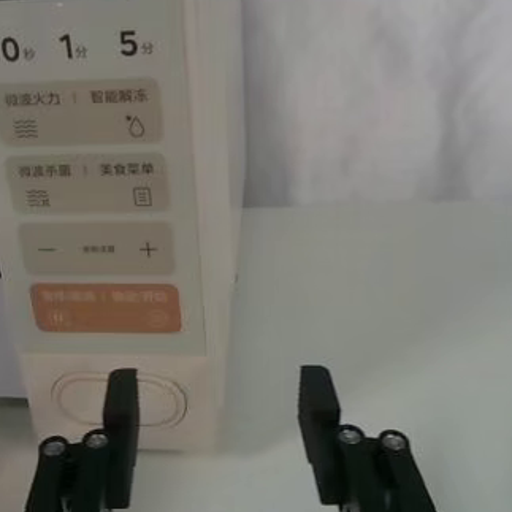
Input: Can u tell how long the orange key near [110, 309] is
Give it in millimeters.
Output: 59 mm
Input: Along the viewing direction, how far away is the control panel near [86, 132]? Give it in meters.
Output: 0.213 m
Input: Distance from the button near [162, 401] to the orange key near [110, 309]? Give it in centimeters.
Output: 4.8 cm
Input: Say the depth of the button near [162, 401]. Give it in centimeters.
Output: 25.6 cm
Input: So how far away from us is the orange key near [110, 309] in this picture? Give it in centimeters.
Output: 24.0 cm
